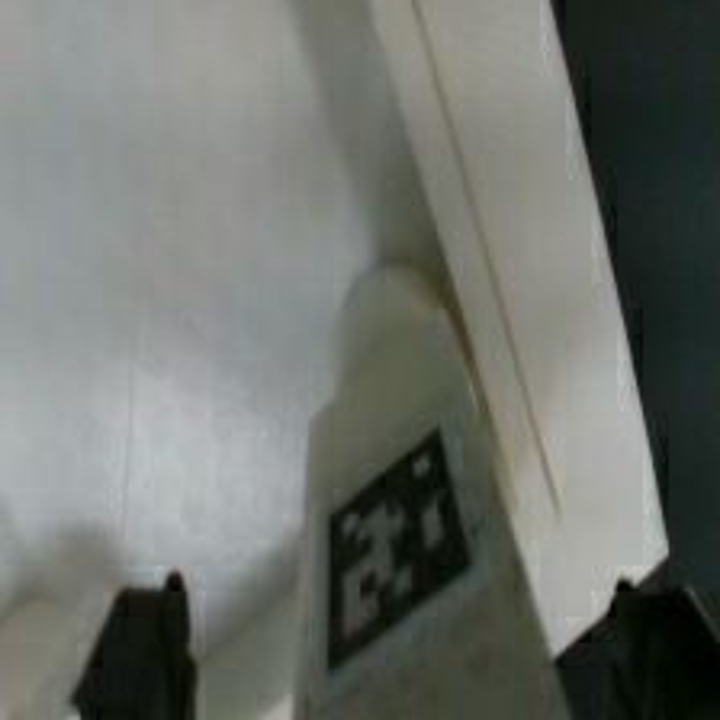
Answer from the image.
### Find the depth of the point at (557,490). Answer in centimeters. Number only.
11.1

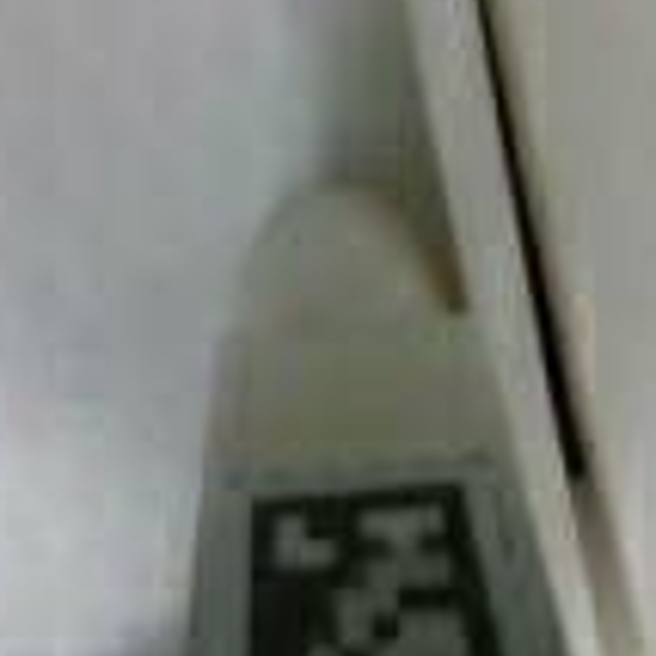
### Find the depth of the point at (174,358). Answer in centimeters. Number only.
13.7

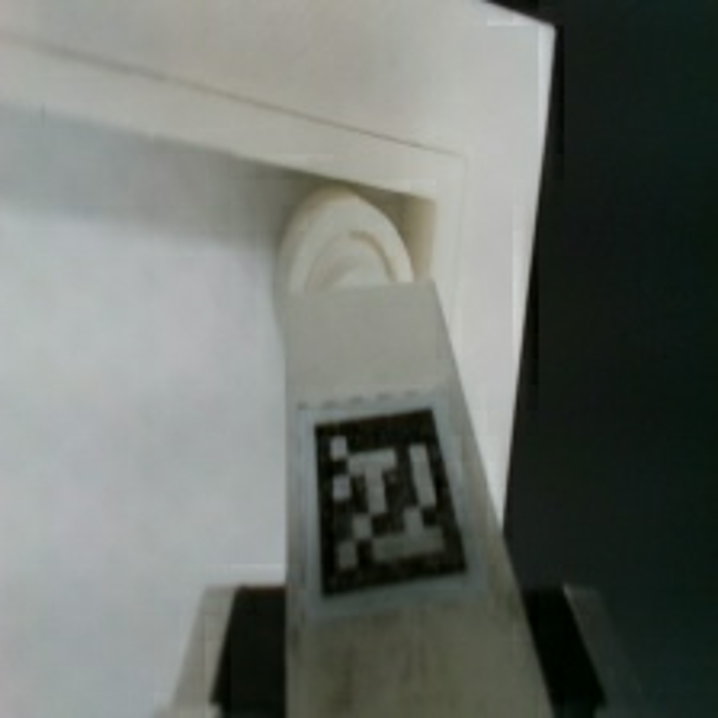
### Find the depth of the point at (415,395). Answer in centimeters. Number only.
8.0

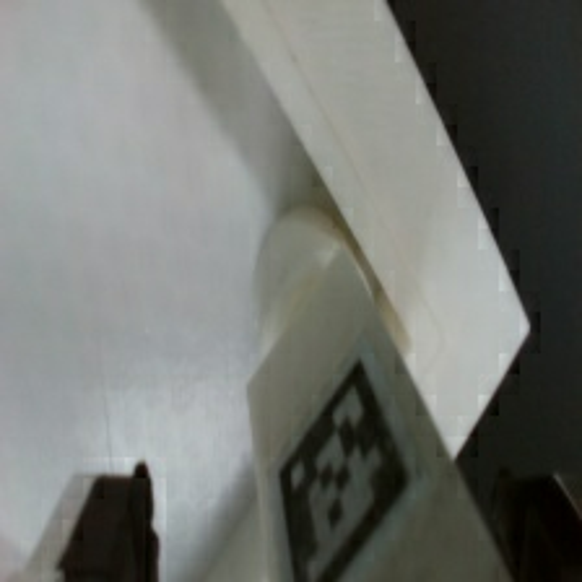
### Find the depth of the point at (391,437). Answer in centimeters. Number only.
7.0

